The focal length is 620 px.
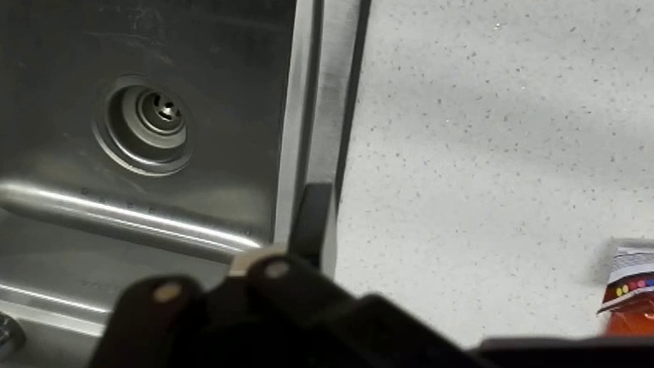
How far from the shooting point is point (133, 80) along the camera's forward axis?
635 millimetres

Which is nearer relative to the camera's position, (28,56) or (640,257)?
(640,257)

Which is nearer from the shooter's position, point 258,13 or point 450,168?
point 450,168

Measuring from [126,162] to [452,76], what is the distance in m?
0.412

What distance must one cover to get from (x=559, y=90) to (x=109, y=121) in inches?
18.59

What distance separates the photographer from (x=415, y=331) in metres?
0.092

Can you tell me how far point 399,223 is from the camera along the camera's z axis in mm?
489

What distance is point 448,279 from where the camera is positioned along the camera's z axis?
508 millimetres

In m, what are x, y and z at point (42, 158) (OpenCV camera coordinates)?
(-0.307, -0.029, 0.707)

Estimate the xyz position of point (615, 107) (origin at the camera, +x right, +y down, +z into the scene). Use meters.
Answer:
(0.193, -0.051, 0.398)

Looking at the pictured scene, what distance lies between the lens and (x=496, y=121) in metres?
0.423

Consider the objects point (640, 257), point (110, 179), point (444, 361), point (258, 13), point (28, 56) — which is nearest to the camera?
point (444, 361)

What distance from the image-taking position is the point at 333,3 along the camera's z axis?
40.1cm

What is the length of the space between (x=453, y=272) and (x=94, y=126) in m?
0.409

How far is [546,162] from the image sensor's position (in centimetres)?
43.1

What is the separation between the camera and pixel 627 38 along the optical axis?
1.219 feet

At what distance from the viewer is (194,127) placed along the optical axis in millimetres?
651

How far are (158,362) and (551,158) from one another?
383 mm

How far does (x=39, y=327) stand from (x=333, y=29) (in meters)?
0.443

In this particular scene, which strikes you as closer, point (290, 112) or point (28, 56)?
point (290, 112)

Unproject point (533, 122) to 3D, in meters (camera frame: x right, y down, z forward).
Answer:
(0.144, -0.042, 0.417)

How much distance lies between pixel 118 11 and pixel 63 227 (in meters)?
0.254

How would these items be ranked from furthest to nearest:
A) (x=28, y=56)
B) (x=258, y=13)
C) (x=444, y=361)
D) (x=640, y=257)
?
(x=28, y=56) → (x=258, y=13) → (x=640, y=257) → (x=444, y=361)
